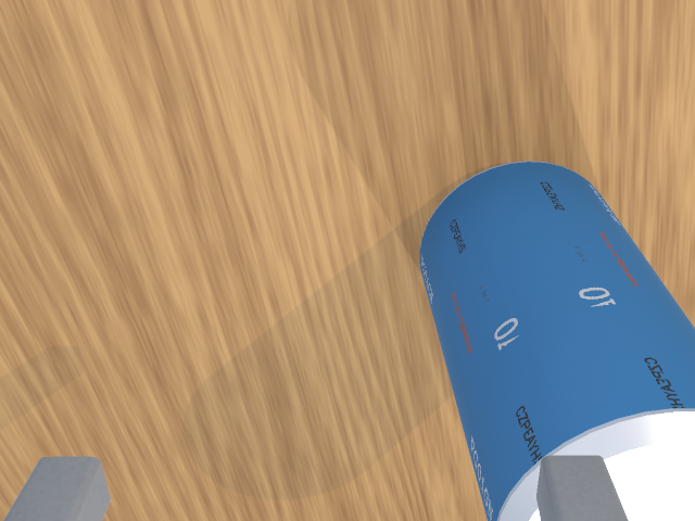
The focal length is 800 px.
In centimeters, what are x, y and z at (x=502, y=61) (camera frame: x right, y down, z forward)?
(4.6, -6.0, 23.8)

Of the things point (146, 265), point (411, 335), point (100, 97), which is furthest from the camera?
point (411, 335)

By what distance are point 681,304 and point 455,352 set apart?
0.125m

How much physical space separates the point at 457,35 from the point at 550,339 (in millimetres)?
99

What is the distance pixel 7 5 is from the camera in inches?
8.69

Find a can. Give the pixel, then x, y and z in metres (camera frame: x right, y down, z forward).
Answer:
[583,356], at (0.052, 0.021, 0.175)

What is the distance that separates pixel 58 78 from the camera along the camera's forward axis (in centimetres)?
23.3

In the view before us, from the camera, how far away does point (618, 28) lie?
23.5cm

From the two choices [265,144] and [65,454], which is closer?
[265,144]

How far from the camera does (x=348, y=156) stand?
0.252m

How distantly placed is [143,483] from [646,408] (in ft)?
0.741

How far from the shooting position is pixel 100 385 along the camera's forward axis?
0.969ft

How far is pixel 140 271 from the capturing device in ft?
0.886

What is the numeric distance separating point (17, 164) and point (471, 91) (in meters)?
0.139

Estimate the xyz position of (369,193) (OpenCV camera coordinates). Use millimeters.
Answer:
(7, -22, 260)

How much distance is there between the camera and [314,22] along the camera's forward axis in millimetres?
228

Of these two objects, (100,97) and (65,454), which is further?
(65,454)

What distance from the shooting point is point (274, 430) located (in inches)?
12.36
